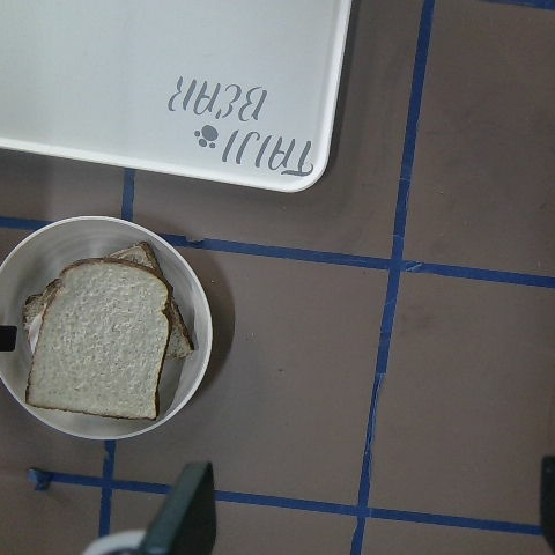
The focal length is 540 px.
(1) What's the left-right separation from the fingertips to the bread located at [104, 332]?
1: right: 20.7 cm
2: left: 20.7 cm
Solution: 2
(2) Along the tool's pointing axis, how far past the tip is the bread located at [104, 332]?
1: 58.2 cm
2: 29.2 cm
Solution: 2
